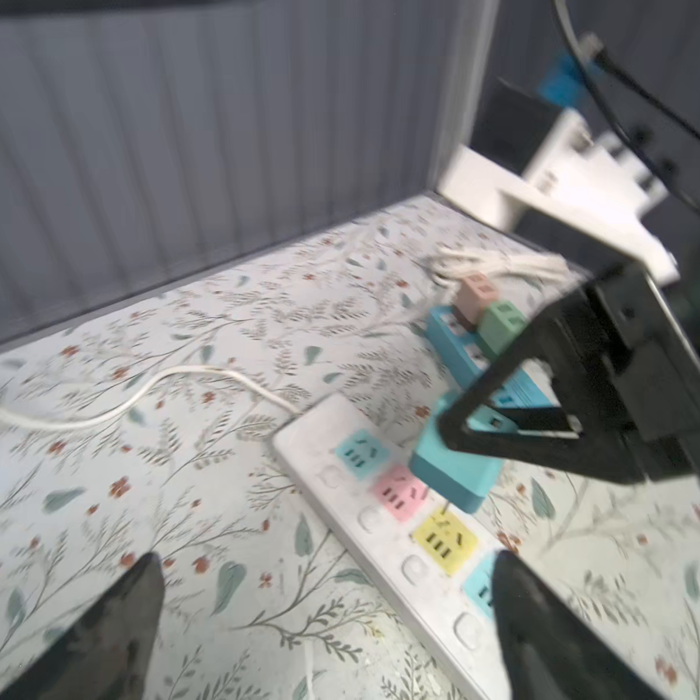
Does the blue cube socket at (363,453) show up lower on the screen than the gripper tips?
no
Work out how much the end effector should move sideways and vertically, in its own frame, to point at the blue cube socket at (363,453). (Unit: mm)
right by 32 / down by 126
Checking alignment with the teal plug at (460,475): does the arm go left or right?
right
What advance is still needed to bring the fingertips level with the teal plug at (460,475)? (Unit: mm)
89
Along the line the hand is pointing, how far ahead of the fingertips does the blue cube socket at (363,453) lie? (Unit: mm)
189
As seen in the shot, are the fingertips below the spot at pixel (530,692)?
no
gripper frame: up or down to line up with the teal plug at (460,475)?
down
